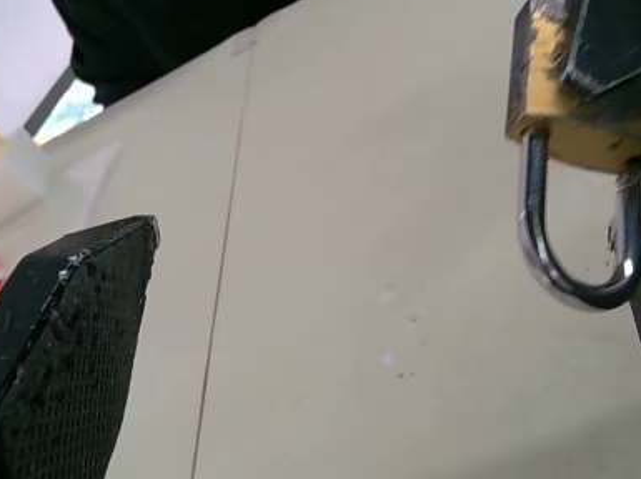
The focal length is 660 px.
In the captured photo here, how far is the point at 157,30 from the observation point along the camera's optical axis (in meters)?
0.79

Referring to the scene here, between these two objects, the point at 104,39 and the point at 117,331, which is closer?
the point at 117,331

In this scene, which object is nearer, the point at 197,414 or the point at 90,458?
the point at 90,458

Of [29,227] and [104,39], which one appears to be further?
[104,39]

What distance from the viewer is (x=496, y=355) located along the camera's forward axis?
0.24 m

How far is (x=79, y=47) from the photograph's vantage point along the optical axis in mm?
843

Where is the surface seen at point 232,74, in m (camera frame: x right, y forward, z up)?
(-0.087, 0.637, 0.163)

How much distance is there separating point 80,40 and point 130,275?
0.84m

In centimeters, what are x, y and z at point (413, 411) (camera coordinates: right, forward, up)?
(3.4, 24.5, -6.3)

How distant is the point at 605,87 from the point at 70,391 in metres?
0.08

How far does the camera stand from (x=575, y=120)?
9.0 centimetres

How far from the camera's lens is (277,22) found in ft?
2.28

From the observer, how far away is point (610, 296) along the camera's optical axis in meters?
0.10

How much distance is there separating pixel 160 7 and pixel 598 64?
76.6cm

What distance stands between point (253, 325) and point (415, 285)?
85 mm

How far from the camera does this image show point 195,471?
0.910 ft

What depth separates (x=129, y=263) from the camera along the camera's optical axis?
0.09m
